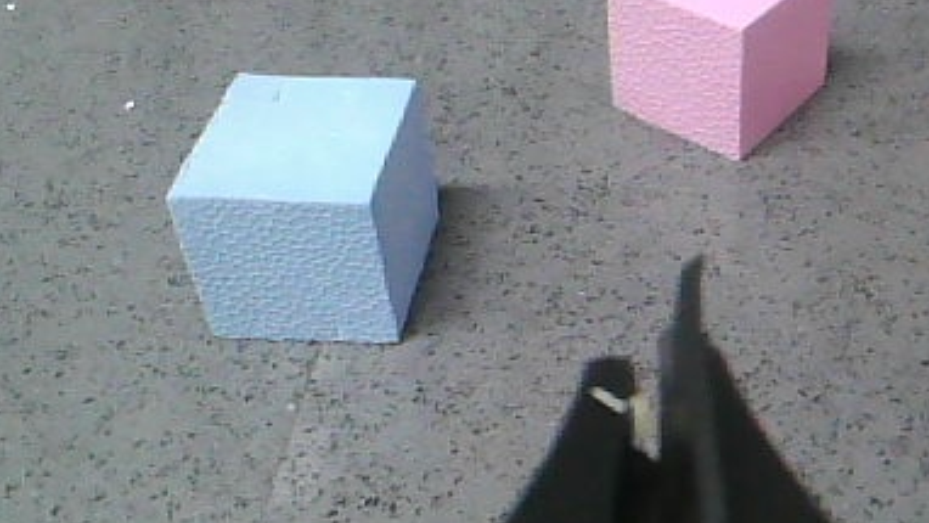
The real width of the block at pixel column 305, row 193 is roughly 89 millimeters.
